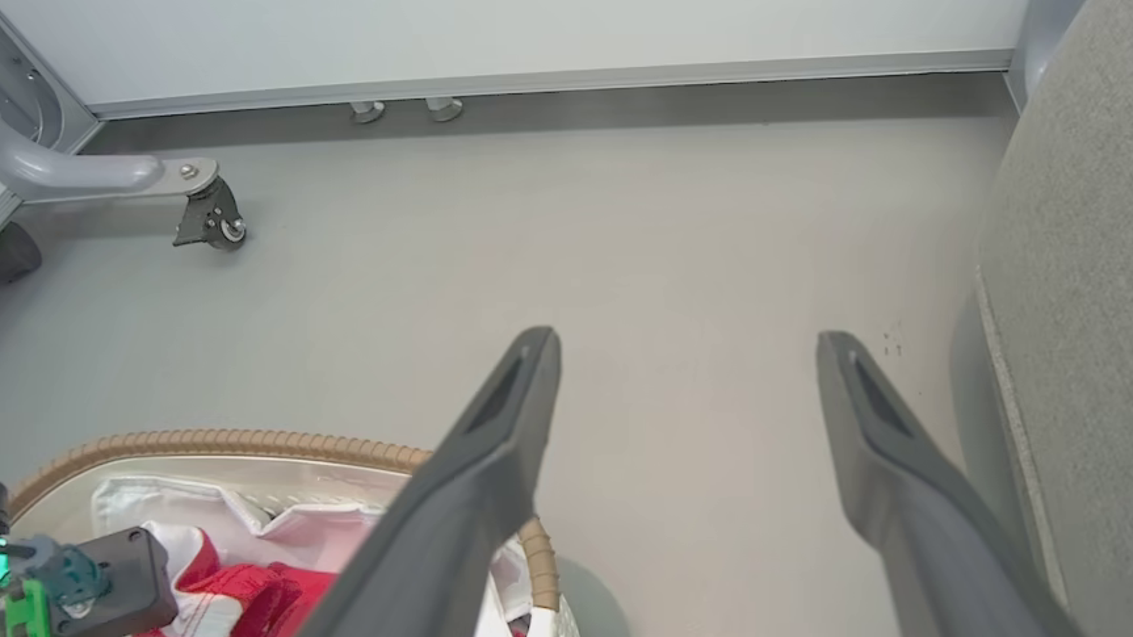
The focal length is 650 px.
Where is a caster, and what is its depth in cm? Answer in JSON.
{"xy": [212, 216], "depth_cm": 58.4}
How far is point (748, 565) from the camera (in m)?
0.385
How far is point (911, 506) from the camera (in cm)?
7.5
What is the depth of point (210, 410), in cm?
50.8
